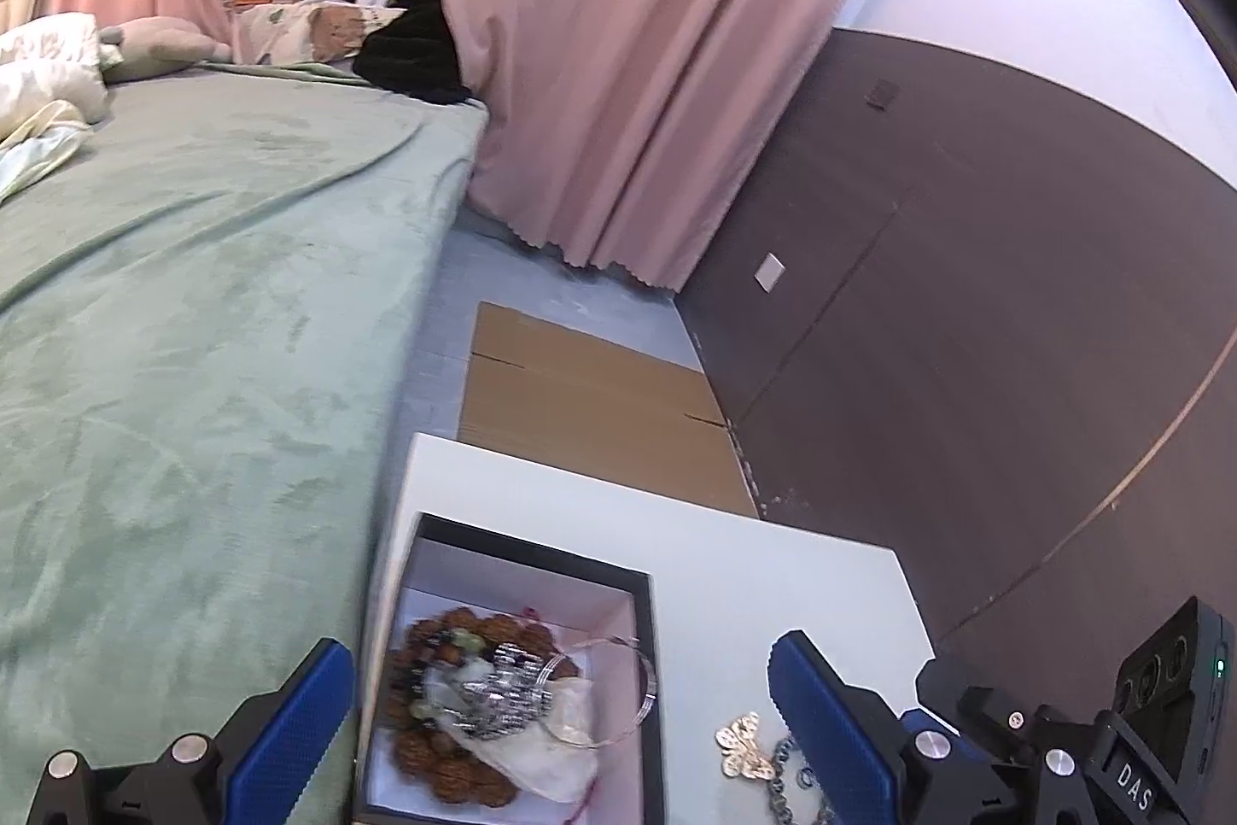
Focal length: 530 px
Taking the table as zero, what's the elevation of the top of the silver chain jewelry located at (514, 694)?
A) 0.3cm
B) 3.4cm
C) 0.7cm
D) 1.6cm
B) 3.4cm
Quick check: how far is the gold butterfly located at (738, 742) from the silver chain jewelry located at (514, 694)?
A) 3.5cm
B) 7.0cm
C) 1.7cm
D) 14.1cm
D) 14.1cm
